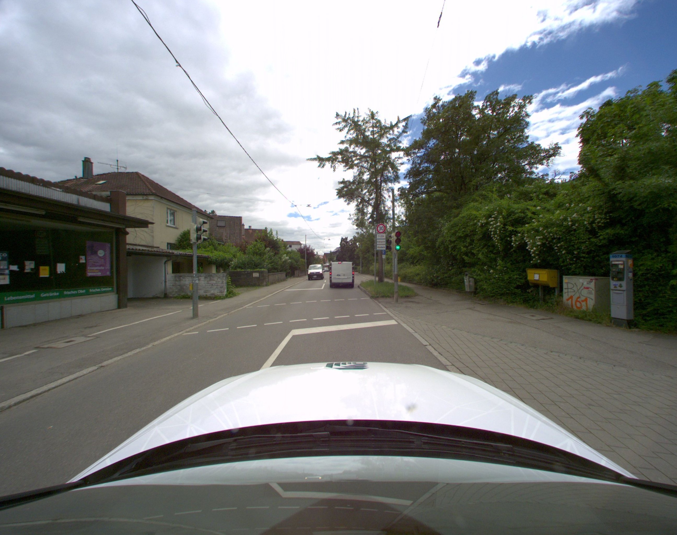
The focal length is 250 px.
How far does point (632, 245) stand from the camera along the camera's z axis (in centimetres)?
670

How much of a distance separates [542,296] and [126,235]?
51.8 feet

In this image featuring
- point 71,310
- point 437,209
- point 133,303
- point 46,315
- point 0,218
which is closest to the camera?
point 0,218

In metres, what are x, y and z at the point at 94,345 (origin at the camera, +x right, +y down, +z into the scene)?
(-5.13, 1.63, 5.23)

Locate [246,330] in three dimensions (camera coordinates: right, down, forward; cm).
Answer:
(-248, 163, 651)

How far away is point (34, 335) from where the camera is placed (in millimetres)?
5946

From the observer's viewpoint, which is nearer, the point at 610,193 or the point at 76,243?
the point at 610,193

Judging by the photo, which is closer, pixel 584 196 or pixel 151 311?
pixel 584 196

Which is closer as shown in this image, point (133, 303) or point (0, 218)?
point (0, 218)

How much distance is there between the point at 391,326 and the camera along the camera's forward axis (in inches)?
256

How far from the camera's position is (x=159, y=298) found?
13048mm

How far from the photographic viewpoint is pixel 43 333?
20.2 ft

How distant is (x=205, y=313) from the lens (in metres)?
8.85

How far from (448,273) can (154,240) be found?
21654 mm

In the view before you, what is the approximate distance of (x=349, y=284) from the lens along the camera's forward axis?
60.1 ft

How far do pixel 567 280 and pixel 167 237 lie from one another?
2600cm

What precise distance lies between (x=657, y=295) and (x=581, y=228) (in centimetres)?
224

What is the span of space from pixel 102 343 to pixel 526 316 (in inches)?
429

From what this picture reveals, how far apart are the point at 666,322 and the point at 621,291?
1089 millimetres

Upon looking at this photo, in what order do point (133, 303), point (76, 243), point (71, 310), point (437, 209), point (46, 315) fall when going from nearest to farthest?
point (46, 315) → point (71, 310) → point (76, 243) → point (133, 303) → point (437, 209)

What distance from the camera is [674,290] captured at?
5850 millimetres

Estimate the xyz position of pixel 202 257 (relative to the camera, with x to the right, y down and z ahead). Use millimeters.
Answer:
(-9200, -567, 16579)

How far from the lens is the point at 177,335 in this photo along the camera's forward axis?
608cm
